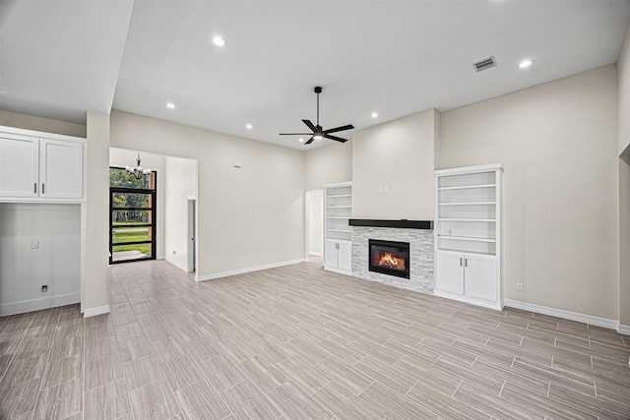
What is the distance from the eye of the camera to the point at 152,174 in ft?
27.5

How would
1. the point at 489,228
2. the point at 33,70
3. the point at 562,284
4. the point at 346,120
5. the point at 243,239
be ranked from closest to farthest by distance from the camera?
the point at 33,70 < the point at 562,284 < the point at 489,228 < the point at 346,120 < the point at 243,239

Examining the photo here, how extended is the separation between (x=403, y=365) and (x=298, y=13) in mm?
3660

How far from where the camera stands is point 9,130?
3.30 meters

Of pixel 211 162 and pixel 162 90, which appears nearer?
pixel 162 90

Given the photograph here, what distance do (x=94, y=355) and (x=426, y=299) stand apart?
477 centimetres

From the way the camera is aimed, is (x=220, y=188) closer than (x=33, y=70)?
No

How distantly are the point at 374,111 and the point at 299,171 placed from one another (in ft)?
11.4

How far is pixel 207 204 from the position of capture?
19.1 feet

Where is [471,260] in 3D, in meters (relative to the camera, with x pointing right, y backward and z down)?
(2.68, -4.28, 0.86)

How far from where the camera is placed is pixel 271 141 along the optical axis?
6.82 m

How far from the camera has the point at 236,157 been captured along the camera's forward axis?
636 centimetres

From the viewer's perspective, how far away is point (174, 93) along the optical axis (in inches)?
158

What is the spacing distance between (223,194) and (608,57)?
22.5ft

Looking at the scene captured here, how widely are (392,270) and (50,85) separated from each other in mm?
5974

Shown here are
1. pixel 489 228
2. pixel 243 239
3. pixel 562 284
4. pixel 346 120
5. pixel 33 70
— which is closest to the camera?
pixel 33 70

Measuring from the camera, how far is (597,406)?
2.03 meters

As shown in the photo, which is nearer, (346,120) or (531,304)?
(531,304)

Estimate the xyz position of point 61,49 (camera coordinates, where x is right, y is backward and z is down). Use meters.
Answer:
(-2.30, -2.26, -1.46)

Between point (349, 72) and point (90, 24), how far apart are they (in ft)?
8.99

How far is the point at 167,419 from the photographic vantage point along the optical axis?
1902mm

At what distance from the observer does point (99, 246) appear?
12.6 feet

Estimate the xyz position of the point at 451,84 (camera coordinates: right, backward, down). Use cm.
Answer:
(209, -381, -193)
